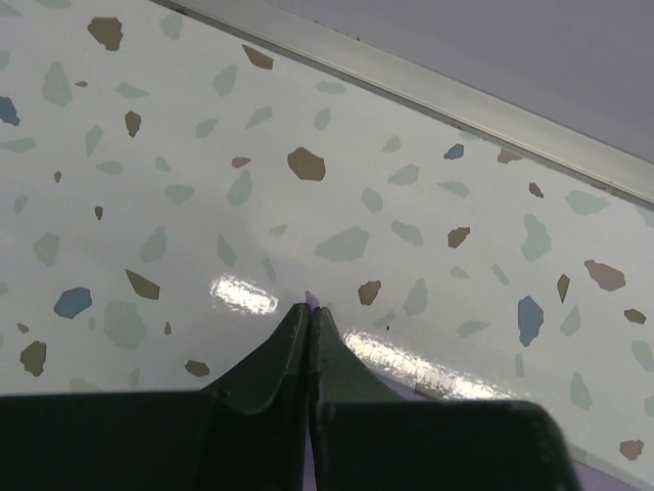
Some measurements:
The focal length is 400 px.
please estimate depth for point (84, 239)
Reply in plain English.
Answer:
Point (84, 239) is at a depth of 17.3 centimetres.
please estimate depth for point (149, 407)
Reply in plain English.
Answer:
Point (149, 407) is at a depth of 3.3 centimetres.
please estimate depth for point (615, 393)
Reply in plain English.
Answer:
Point (615, 393) is at a depth of 17.6 centimetres.
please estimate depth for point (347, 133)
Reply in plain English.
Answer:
Point (347, 133) is at a depth of 18.8 centimetres.
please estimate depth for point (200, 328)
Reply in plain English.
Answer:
Point (200, 328) is at a depth of 17.0 centimetres.
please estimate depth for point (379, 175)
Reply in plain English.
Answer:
Point (379, 175) is at a depth of 18.6 centimetres.
